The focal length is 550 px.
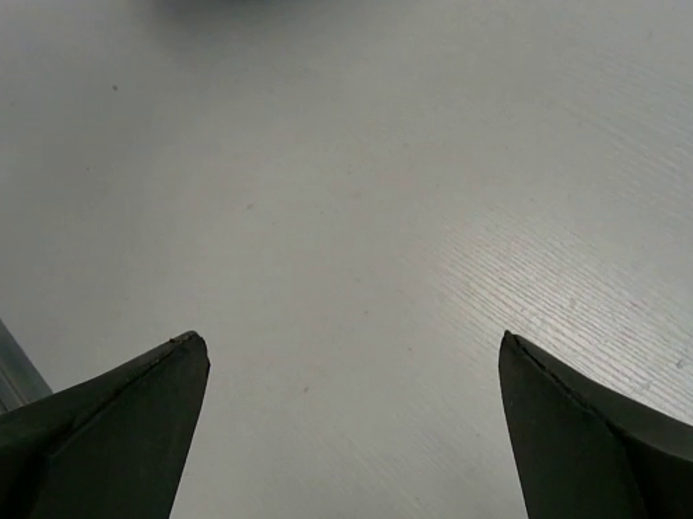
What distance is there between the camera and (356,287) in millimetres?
359

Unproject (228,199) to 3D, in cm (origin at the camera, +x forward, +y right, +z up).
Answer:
(41.9, -8.9, 4.5)

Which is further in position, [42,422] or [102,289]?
[102,289]

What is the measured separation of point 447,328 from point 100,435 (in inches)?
10.22

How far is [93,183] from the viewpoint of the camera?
473 mm

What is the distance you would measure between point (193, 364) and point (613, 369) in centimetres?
24.3

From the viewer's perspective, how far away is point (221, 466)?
350 millimetres

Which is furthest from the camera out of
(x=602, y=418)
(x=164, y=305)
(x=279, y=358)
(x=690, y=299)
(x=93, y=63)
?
(x=93, y=63)

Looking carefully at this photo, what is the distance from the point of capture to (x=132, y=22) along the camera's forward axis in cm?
52.4

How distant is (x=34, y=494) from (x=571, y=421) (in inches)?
3.34

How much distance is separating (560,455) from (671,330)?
0.770 ft

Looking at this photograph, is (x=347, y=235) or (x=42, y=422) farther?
(x=347, y=235)

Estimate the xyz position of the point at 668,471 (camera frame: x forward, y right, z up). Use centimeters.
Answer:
(6.2, 3.9, -2.5)

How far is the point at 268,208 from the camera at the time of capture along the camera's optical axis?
404 mm

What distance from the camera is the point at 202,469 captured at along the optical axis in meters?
0.35

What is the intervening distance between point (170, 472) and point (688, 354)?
27.5 centimetres

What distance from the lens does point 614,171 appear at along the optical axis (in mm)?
327

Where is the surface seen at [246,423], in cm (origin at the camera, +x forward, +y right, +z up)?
(35.4, -6.5, -10.8)

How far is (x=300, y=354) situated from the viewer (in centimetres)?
35.7

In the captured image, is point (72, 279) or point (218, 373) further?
point (72, 279)

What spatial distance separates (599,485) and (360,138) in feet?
1.12

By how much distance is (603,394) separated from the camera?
96 mm

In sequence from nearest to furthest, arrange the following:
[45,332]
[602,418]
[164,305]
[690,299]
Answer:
[602,418]
[690,299]
[164,305]
[45,332]
